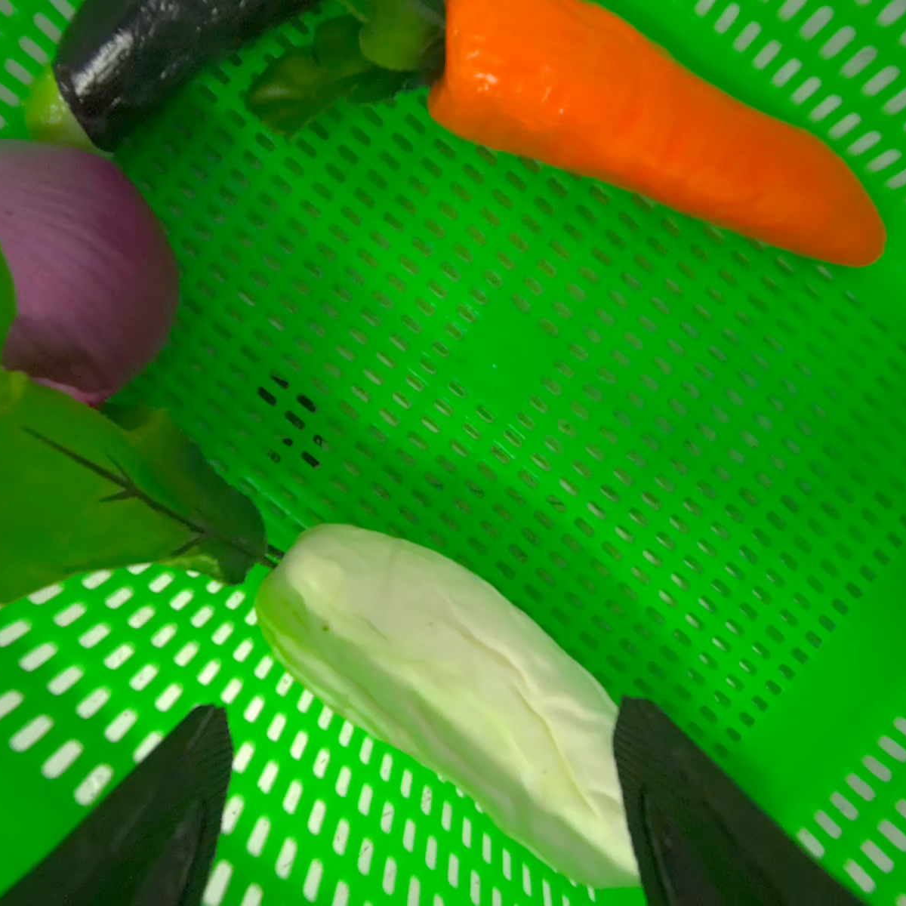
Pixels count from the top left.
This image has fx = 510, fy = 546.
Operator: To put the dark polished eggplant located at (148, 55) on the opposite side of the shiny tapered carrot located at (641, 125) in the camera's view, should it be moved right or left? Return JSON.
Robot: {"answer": "right"}
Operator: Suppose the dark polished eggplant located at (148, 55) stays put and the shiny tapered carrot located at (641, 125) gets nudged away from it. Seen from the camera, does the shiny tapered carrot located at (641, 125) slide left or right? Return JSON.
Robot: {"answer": "right"}
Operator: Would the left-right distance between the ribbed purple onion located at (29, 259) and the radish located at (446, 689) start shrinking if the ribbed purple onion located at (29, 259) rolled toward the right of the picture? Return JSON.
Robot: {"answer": "yes"}
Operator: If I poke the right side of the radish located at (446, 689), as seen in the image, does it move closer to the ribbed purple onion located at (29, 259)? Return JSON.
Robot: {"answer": "yes"}
